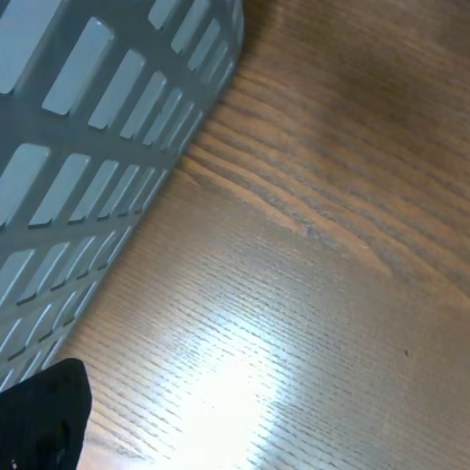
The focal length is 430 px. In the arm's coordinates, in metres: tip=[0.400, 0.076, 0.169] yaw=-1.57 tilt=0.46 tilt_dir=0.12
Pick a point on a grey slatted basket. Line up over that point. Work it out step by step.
Grey slatted basket: at (44, 94)
Going straight down, the gripper lands at: (307, 286)
Error right in the picture ~ -0.068 m
Error up in the picture ~ 0.070 m
Picture right, in the arm's axes = (cos(yaw), sin(yaw)) = (cos(-1.57), sin(-1.57)) = (0.001, -1.000)
Picture up, in the arm's axes = (-sin(yaw), cos(yaw)) = (1.000, 0.001)
Move = error right * picture right + error up * picture up = -0.068 * (0.001, -1.000) + 0.070 * (1.000, 0.001) = (0.070, 0.068) m
Goal = tip + move = (0.400, 0.076) + (0.070, 0.068) = (0.470, 0.144) m
Distance to move = sqrt(0.070**2 + 0.068**2) = 0.098 m
Already lined up (within 0.02 m)? 0.098 >= 0.02, so no
